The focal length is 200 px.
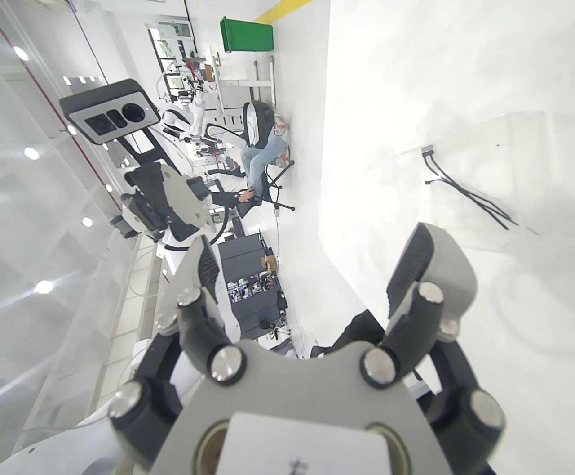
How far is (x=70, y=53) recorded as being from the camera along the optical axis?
4346mm

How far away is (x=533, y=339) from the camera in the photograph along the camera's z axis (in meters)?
0.165

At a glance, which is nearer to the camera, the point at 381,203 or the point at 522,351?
the point at 522,351

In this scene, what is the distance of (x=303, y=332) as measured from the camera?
378.0 cm

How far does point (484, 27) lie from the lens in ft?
0.486

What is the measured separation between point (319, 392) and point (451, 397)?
4.4 cm

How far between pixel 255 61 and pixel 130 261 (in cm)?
557.9

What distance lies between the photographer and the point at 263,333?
14.910 ft

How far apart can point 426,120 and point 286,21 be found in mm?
2297

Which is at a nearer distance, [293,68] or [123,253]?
[293,68]

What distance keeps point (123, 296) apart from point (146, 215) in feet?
21.343

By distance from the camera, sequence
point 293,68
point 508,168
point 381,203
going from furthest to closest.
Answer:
point 293,68 → point 381,203 → point 508,168

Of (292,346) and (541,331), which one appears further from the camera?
(292,346)

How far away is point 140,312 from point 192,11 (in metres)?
6.915

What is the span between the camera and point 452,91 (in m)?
0.177

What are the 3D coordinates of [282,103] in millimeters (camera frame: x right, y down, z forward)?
(-248, -1341, 2250)

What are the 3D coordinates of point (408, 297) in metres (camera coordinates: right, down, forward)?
(0.038, 0.028, 0.073)

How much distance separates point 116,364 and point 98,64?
258.57 inches

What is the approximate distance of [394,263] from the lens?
0.293m

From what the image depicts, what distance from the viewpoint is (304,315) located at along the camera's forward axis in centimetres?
342.5

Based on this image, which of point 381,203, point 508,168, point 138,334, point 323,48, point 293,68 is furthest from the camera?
point 138,334

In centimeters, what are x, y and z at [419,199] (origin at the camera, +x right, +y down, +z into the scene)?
(13.3, -2.6, 23.1)

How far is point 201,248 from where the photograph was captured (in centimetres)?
10.3
